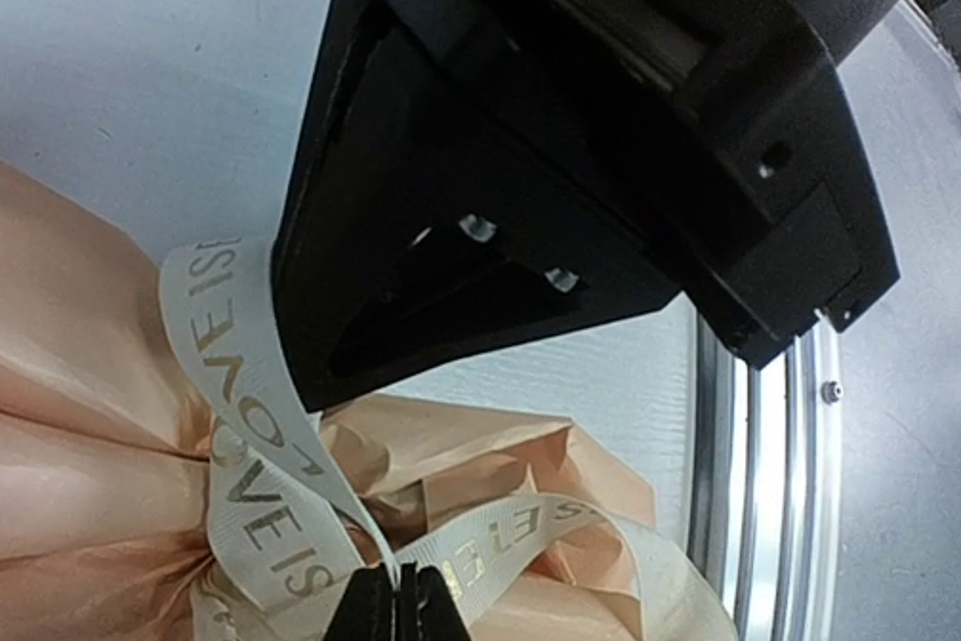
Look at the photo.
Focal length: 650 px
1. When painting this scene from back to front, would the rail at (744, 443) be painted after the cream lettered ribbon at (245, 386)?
No
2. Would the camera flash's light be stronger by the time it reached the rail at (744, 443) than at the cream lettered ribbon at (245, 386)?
No
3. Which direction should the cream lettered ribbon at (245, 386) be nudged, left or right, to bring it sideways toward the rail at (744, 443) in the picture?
Right
